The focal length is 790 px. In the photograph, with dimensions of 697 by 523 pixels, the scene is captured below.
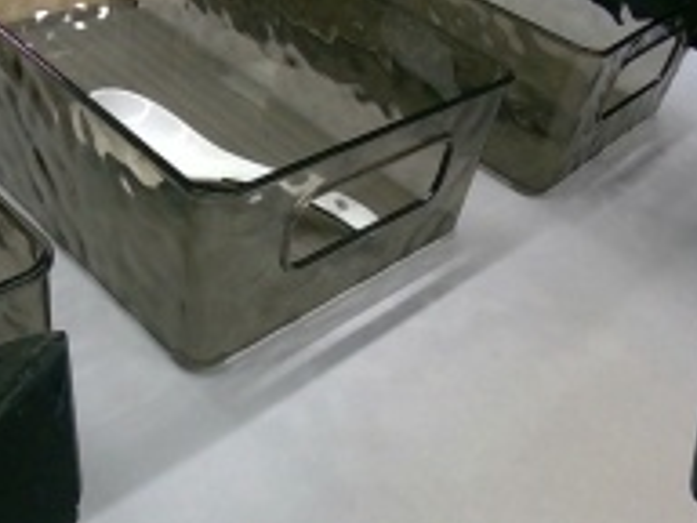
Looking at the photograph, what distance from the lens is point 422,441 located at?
26.3 cm

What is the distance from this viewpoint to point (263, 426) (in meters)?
0.26

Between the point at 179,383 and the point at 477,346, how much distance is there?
0.373 feet

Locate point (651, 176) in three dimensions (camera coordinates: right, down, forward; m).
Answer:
(0.161, -0.045, 0.427)

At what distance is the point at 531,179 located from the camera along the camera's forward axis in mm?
384

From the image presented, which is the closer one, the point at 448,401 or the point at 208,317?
the point at 208,317

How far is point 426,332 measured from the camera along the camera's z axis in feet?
0.99

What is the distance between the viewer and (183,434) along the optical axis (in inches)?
9.72

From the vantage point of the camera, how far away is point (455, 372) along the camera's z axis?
0.951 ft

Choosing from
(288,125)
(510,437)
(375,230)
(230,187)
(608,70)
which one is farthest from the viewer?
(288,125)

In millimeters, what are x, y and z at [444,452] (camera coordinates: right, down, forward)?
(32, 64, 261)

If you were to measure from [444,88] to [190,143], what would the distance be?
0.11 meters

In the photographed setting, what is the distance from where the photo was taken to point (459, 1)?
0.36m

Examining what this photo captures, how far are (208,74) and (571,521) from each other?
0.938 ft

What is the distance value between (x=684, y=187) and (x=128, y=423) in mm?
318

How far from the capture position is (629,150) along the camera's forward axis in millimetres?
444

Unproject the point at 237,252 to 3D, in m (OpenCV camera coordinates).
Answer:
(-0.033, -0.002, 0.238)

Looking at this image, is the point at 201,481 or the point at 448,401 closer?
the point at 201,481

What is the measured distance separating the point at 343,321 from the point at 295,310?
2.2 cm

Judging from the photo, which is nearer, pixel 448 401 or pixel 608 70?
pixel 448 401

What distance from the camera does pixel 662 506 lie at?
260 mm

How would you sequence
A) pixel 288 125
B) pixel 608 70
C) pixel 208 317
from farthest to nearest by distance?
1. pixel 288 125
2. pixel 608 70
3. pixel 208 317

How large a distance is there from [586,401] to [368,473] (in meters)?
0.09
